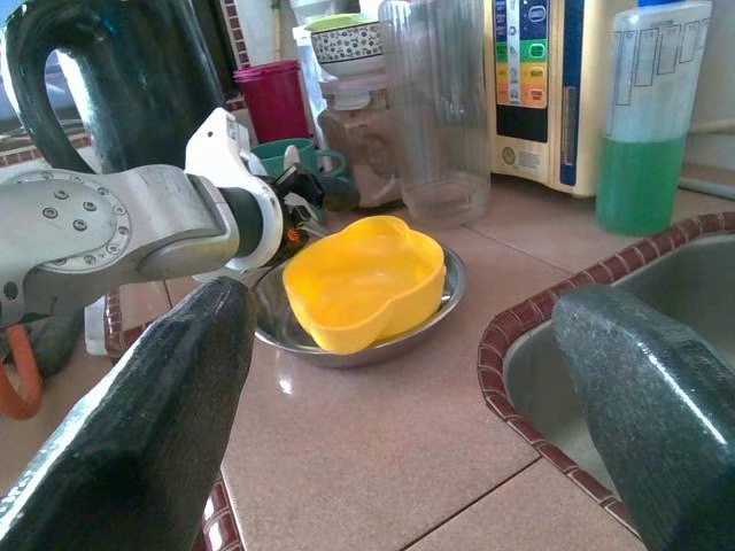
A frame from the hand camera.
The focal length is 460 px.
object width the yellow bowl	0.109m
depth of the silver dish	0.341m
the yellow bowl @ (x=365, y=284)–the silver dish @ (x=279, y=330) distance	0.072m
